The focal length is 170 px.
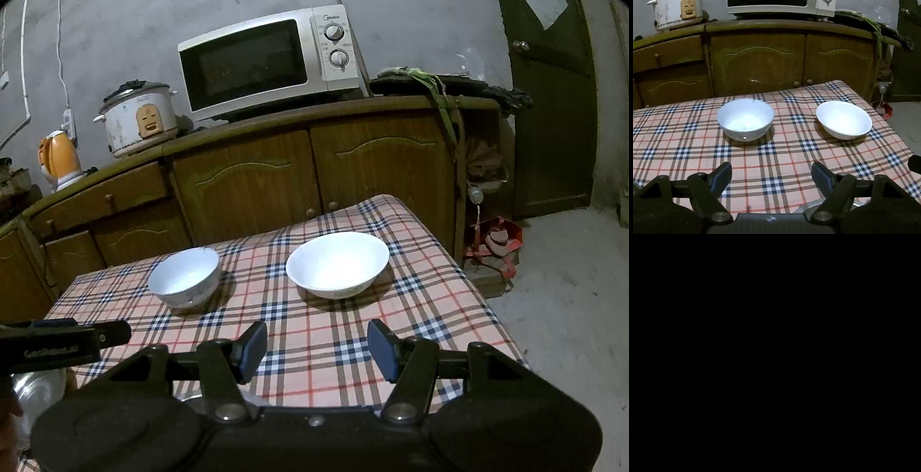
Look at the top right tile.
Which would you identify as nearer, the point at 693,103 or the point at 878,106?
the point at 693,103

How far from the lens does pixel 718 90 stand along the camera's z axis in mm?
685

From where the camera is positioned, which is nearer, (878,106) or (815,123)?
(815,123)

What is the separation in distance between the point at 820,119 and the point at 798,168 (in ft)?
0.45

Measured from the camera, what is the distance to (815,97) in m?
0.58

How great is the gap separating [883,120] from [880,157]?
0.17 metres

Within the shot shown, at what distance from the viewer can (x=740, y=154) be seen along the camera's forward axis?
36.3cm

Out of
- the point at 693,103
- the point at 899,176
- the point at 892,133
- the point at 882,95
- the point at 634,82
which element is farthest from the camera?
the point at 882,95

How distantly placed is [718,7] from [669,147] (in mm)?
908

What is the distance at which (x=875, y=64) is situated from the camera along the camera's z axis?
2.296 feet

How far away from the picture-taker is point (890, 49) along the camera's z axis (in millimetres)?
1170

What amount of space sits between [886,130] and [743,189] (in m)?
0.41

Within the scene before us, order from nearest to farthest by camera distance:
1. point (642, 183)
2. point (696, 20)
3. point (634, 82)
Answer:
point (642, 183)
point (634, 82)
point (696, 20)

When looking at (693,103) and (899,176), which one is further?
(693,103)

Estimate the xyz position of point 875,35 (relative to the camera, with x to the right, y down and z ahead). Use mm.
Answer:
(416, -347, 587)

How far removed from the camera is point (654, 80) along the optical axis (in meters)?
0.61

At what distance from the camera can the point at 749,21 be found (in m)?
0.56

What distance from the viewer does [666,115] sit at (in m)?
0.47

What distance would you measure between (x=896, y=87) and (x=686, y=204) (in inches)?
73.13

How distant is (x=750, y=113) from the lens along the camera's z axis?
1.402 feet

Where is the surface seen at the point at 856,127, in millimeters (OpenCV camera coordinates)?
(208, 27, 425)

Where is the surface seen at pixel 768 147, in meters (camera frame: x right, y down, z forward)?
(-0.019, 0.067, 0.385)

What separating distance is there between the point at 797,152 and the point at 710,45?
49.9 centimetres
